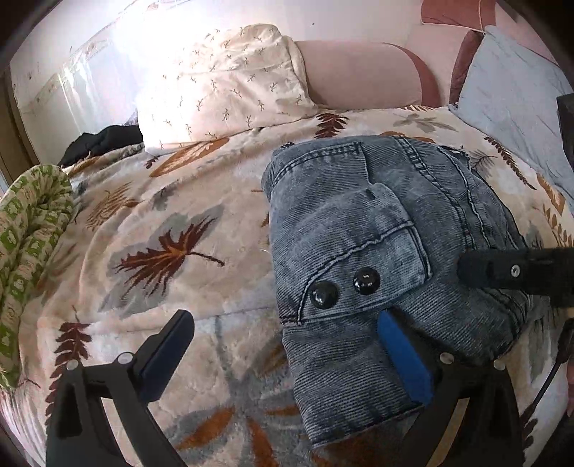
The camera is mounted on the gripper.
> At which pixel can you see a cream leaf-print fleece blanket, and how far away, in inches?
<161, 234>, 8.2 inches
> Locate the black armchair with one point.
Can't see any black armchair.
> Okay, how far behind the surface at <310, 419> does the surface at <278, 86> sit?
About 10.1 inches.
